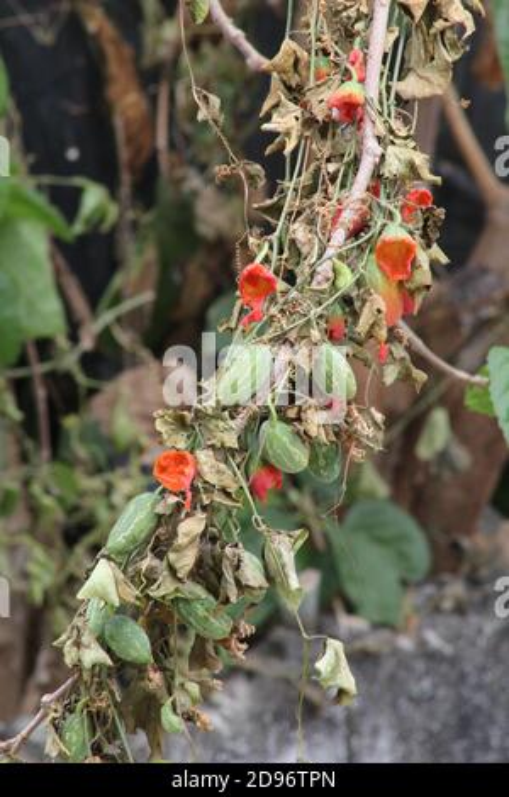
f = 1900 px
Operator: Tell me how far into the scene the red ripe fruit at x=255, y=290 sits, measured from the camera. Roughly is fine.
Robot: It's roughly 114 cm from the lens.
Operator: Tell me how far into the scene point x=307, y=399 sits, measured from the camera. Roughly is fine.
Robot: It's roughly 111 cm from the lens.
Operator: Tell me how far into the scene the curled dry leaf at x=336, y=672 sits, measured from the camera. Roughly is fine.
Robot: It's roughly 114 cm from the lens.
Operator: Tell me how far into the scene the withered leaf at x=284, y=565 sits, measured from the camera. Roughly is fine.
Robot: It's roughly 114 cm from the lens.
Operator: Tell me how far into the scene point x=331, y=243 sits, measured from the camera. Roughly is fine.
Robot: It's roughly 114 cm from the lens.
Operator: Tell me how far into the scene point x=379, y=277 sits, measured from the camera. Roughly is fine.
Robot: It's roughly 115 cm from the lens.
